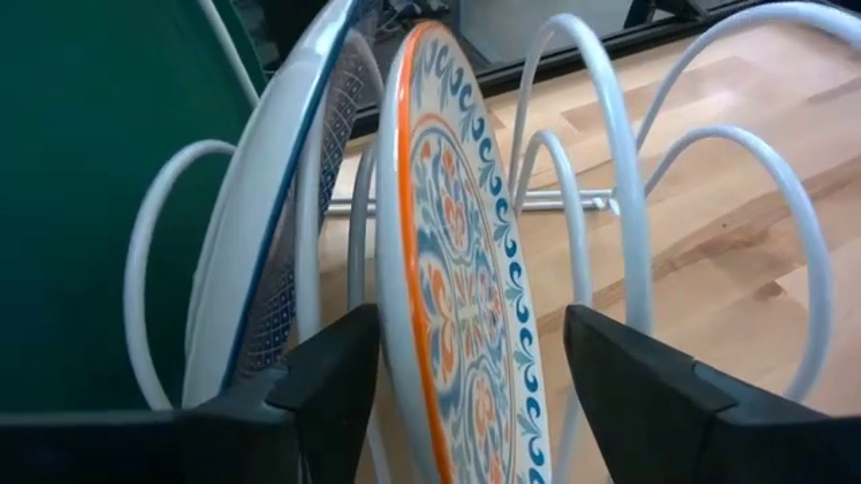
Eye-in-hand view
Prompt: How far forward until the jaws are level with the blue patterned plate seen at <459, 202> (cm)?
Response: 6.0 cm ahead.

